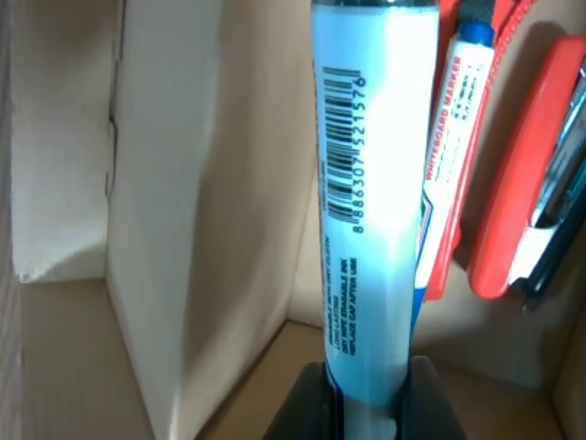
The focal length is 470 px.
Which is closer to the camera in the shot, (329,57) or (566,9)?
(329,57)

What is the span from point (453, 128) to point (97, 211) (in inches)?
6.96

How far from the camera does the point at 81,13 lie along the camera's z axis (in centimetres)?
22.6

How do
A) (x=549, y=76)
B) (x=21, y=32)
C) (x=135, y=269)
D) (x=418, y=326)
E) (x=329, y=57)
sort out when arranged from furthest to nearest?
(x=21, y=32) → (x=418, y=326) → (x=135, y=269) → (x=549, y=76) → (x=329, y=57)

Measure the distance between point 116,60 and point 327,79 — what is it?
191 millimetres

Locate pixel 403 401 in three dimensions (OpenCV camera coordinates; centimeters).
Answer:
(1.8, 2.9, 7.4)

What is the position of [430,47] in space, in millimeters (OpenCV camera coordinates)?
(18, -22, 59)

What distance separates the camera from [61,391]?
177 millimetres

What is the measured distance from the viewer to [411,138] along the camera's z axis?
0.204ft

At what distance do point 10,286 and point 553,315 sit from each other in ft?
0.920

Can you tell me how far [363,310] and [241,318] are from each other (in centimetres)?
10.7

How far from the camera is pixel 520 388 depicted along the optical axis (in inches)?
8.11

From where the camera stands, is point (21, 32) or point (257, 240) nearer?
point (257, 240)

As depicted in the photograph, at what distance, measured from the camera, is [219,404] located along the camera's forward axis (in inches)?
6.70

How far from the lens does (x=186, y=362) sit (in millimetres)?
143

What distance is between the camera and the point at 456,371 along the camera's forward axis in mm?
213

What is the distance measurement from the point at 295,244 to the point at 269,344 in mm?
45

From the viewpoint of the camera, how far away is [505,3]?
161 mm

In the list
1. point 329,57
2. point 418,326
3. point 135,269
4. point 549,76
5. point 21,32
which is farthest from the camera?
point 21,32

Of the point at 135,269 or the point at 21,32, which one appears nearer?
the point at 135,269

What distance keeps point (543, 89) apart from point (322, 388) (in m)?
0.138

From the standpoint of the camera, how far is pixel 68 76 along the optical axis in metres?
0.235

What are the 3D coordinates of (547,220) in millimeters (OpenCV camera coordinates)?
(99, 0, 171)
